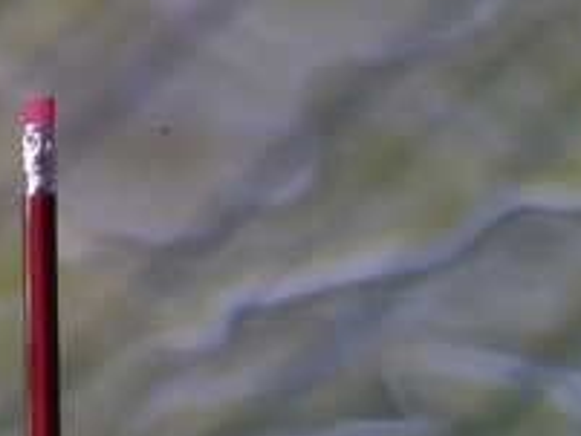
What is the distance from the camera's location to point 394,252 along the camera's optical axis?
0.33m

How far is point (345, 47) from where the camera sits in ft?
1.08

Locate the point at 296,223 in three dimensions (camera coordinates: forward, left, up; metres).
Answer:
(0.325, -0.001, -0.001)

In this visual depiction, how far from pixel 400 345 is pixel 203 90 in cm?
7.8

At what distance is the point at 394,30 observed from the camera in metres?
0.33

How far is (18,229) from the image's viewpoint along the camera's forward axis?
1.028ft

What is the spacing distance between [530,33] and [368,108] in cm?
4.4

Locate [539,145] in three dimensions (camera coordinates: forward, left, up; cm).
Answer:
(33.6, -6.0, 1.8)

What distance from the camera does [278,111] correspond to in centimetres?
32.5

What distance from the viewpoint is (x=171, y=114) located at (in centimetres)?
32.0

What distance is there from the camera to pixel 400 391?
329 mm

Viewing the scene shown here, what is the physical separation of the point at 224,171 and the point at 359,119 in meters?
0.04

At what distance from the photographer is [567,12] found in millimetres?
338

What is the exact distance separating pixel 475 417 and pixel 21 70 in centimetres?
13.9

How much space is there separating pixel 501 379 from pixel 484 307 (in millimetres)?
18

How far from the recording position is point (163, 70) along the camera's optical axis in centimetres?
32.0

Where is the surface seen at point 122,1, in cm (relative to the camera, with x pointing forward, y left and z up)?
(31.9, 4.1, 5.4)
